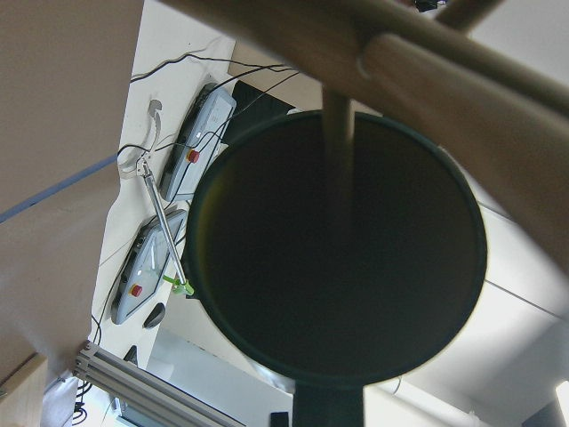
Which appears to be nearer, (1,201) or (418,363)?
(418,363)

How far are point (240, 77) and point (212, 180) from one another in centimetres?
98.4

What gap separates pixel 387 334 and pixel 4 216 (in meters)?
0.358

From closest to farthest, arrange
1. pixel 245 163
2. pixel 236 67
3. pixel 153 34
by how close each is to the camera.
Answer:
pixel 245 163, pixel 153 34, pixel 236 67

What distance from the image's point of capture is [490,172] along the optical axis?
90 millimetres

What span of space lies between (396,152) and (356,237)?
0.039 metres

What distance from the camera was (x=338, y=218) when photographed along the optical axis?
150 millimetres

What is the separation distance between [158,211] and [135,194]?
0.077 m

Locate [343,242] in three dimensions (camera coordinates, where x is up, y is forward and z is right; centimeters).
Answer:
(-1.0, 15.7, 2.2)

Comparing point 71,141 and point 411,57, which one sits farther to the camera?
point 71,141

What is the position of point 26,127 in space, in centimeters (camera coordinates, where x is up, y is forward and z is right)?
(7.2, 33.6, -21.1)

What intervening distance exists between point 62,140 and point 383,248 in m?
0.351

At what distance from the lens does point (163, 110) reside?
0.801 metres

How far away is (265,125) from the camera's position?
117mm

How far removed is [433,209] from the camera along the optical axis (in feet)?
0.429

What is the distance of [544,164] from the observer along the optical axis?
0.081 m

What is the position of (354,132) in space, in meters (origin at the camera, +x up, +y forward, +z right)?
(0.025, 0.127, 0.021)

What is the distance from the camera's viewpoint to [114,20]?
1.231 feet

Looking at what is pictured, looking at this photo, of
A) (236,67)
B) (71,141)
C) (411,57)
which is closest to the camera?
(411,57)

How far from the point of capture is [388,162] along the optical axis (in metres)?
0.131

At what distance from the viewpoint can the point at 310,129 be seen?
4.90 inches

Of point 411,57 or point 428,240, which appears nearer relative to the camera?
point 411,57
